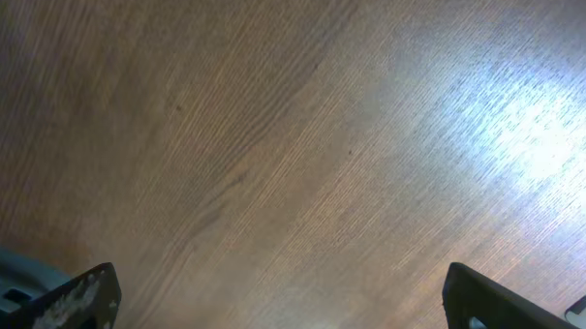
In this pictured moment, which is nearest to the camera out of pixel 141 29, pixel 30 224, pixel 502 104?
pixel 141 29

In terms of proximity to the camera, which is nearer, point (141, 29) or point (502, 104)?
point (141, 29)

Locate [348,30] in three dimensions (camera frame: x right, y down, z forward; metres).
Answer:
(0.044, -0.107, 0.251)

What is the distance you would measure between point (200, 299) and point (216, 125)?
0.645 feet

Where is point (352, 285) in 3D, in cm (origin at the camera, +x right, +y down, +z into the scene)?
(6.3, 13.0, 33.7)

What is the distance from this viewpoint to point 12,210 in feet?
0.982

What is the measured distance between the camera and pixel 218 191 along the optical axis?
0.296 meters

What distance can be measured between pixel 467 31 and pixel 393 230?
0.187 meters

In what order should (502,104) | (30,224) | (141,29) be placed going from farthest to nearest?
(30,224) > (502,104) > (141,29)

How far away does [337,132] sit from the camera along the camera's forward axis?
0.916ft

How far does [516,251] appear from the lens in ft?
1.069

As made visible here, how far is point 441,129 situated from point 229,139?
0.616ft

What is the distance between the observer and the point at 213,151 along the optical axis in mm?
283

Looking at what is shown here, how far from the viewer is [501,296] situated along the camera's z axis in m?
0.073

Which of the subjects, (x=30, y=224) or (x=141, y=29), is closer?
(x=141, y=29)

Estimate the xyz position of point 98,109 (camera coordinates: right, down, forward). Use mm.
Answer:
(-170, -48, 268)

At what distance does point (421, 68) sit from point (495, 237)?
0.624ft

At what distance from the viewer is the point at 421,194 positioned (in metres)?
0.302

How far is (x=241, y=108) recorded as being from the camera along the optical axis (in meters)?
0.270

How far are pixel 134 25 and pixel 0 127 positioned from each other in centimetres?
15.8

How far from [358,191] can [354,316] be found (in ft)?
0.508

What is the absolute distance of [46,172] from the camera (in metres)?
0.287
